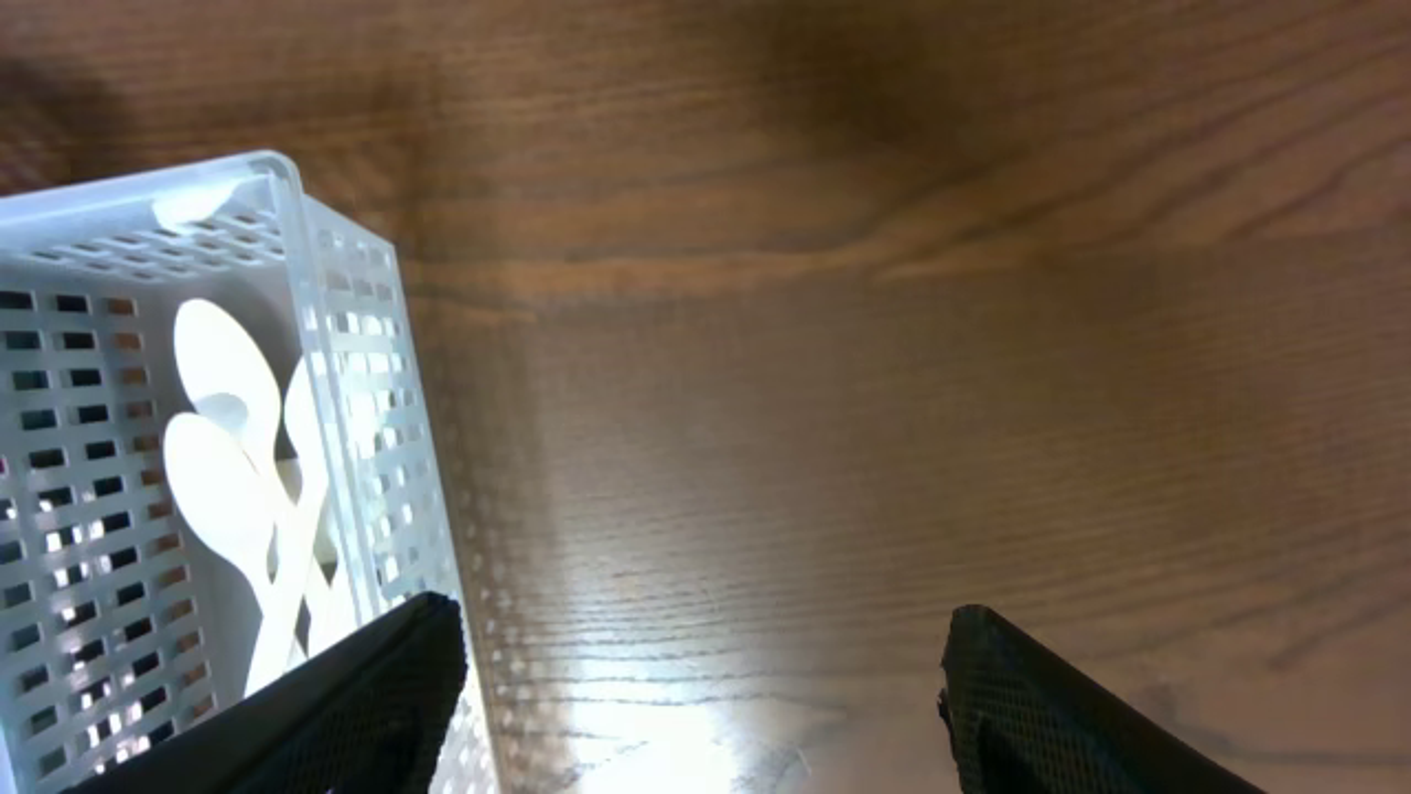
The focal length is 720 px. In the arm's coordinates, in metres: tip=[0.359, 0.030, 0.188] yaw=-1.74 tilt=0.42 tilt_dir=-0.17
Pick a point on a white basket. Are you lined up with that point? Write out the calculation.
White basket: at (208, 230)
Where the gripper would land: (700, 474)
Offset right in the picture ≈ -0.164 m
Offset up in the picture ≈ 0.087 m
Picture right, in the arm's axes = (cos(yaw), sin(yaw)) = (cos(-1.74), sin(-1.74)) = (-0.168, -0.986)
Picture up, in the arm's axes = (-sin(yaw), cos(yaw)) = (0.986, -0.168)
Move = offset right × picture right + offset up × picture up = -0.164 × (-0.168, -0.986) + 0.087 × (0.986, -0.168) = (0.113, 0.147) m
Goal = tip + move = (0.359, 0.030) + (0.113, 0.147) = (0.472, 0.177) m
Distance to move = √(0.113² + 0.147²) = 0.185 m
Lined up (within 0.02 m)? 0.185 ≥ 0.02, so no
